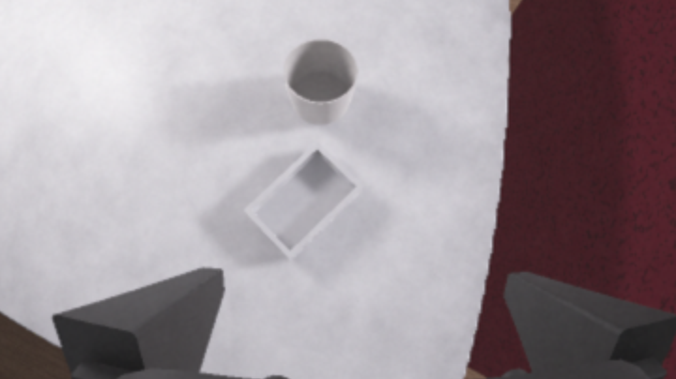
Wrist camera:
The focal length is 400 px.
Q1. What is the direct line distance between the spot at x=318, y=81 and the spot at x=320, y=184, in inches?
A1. 4 inches

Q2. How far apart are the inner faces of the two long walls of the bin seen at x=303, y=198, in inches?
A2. 2 inches

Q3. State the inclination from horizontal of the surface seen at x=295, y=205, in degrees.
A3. 0°

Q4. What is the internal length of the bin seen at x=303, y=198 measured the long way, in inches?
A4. 3 inches

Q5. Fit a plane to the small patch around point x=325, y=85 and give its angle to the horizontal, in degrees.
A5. 1°

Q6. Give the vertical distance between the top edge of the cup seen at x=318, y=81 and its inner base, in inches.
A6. 2 inches

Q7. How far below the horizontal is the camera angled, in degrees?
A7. 77°

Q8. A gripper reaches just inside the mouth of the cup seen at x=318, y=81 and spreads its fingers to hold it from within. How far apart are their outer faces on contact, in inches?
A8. 3 inches

